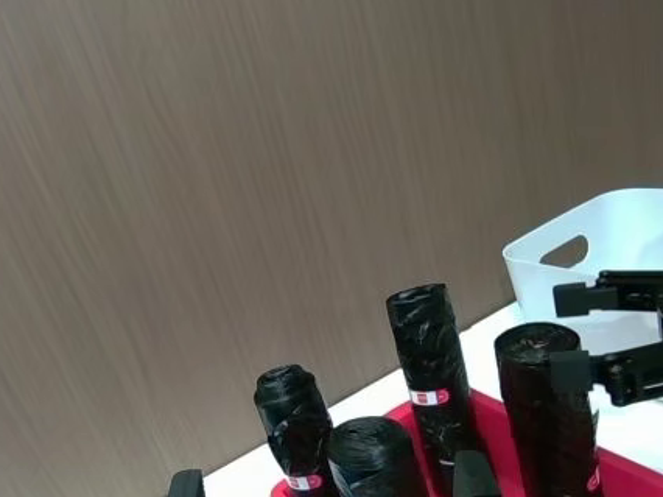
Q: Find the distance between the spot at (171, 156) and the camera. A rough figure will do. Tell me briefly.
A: Looks like 533 mm.
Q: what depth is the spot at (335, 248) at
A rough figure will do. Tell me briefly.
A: Looks like 627 mm.
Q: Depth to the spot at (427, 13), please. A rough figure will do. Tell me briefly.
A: 640 mm from the camera.
